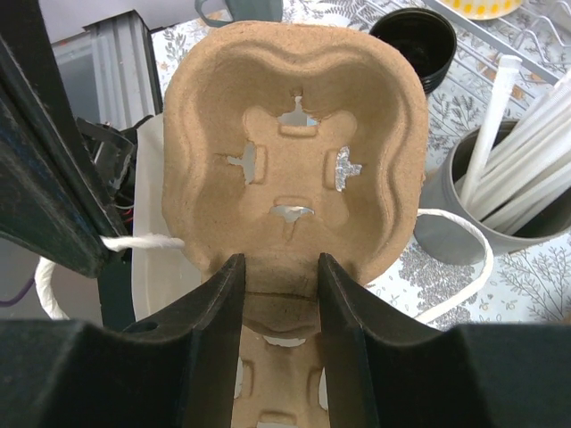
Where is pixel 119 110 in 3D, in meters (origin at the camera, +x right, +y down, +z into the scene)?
(-0.260, -0.168, 0.542)

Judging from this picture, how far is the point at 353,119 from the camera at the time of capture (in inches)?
6.51

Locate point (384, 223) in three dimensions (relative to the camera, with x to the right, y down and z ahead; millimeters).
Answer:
(39, 2, 141)

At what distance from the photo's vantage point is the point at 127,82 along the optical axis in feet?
1.822

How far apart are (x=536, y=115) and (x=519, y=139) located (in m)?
0.022

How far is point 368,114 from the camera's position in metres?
0.155

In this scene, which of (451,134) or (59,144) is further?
(451,134)

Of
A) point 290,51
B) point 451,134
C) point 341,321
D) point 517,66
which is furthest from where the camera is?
point 451,134

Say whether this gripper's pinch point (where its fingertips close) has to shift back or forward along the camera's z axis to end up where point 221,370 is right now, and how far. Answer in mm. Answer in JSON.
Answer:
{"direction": "back", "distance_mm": 59}

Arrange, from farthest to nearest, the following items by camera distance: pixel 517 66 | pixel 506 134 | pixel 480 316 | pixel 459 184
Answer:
1. pixel 480 316
2. pixel 459 184
3. pixel 506 134
4. pixel 517 66

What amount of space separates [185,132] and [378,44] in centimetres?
8.2

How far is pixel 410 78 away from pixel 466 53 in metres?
0.437

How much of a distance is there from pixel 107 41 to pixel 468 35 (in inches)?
22.32

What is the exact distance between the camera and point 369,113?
15.3 cm

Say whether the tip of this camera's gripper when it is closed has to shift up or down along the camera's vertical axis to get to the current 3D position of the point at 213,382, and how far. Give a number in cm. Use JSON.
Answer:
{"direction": "down", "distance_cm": 1.9}

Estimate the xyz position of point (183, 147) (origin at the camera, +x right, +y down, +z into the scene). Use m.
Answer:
(-0.041, -0.028, 0.141)

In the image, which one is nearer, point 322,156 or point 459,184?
point 322,156

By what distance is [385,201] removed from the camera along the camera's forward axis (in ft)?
0.459

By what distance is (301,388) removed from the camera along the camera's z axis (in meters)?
0.181

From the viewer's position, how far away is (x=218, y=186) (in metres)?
0.158

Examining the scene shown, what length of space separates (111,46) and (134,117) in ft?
0.493

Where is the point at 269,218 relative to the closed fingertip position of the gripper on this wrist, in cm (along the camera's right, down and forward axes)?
(-0.7, -1.9, 3.0)

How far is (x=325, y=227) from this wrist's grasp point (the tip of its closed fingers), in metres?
0.039

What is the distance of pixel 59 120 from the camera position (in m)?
0.094

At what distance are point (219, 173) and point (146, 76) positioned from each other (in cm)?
48.6

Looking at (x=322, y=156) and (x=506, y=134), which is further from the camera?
(x=506, y=134)

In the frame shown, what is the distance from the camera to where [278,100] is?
0.531 ft
